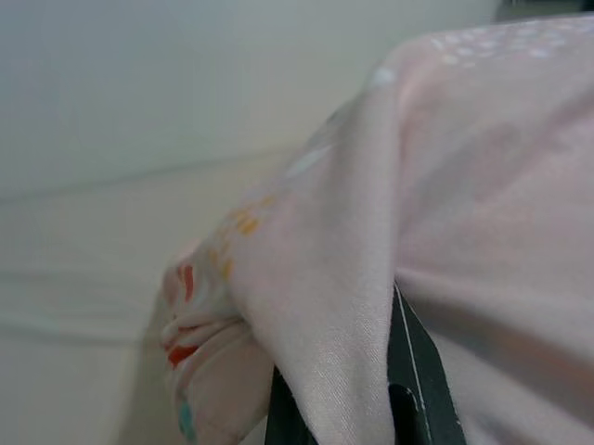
depth of pixel x=579, y=347 (cm): 7.8
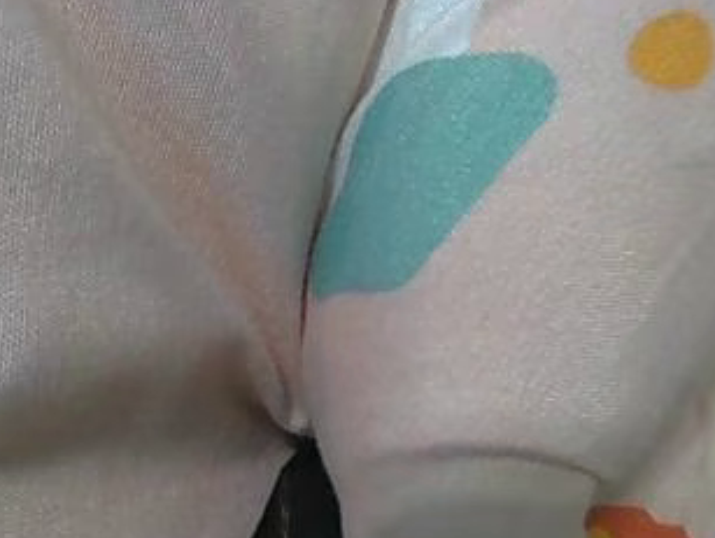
depth of pixel x=33, y=66 (cm): 7.1
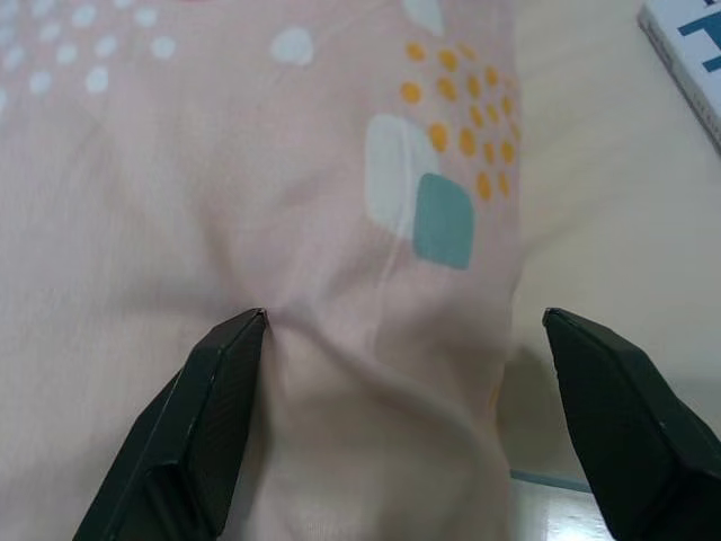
depth of pixel x=381, y=149 (cm): 9.8
